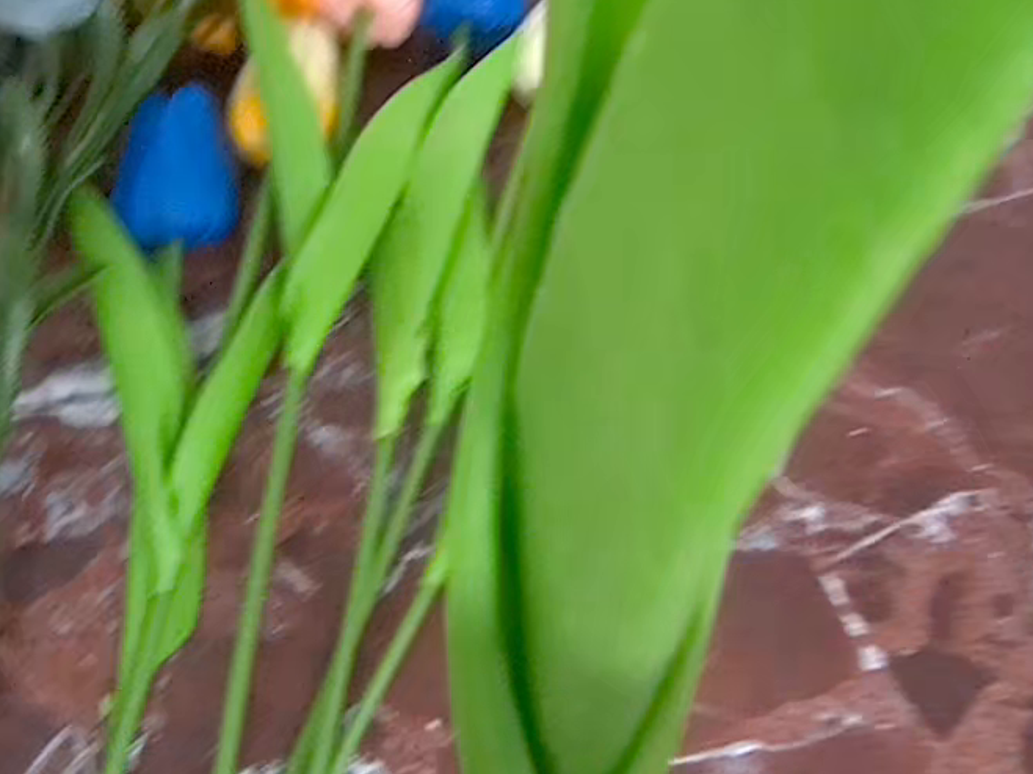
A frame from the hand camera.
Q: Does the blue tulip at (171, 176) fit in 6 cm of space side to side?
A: Yes.
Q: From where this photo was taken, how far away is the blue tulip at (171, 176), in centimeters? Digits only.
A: 29.8
